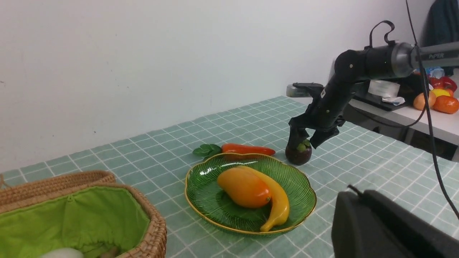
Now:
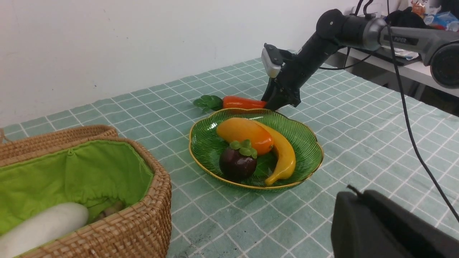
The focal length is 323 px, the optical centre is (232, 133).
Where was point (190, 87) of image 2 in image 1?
[187, 133]
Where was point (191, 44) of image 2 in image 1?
[188, 92]
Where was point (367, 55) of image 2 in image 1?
[357, 101]
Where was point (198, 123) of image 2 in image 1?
[195, 168]
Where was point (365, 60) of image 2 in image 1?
[354, 105]
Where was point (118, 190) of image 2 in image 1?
[114, 236]
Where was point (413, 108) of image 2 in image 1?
[402, 152]
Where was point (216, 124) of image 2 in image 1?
[211, 168]
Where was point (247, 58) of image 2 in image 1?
[242, 104]
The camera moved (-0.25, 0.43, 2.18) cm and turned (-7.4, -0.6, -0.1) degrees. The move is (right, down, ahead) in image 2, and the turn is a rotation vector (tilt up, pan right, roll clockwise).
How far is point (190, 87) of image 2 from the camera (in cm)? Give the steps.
Same point in image 1: (187, 133)
Lens distortion: small
Without the rotation = (187, 133) rotated by (7.4, 0.6, 0.1) degrees = (190, 91)
Disparity in y = 91 - 87 = 4 px, too small to triangulate
Estimated depth ≈ 80.8 cm
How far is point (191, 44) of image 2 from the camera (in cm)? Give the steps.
Same point in image 1: (188, 92)
Lens distortion: small
Without the rotation = (188, 92) rotated by (7.4, 0.6, 0.1) degrees = (190, 49)
Disparity in y = 49 - 44 = 5 px, too small to triangulate
Estimated depth ≈ 81.3 cm
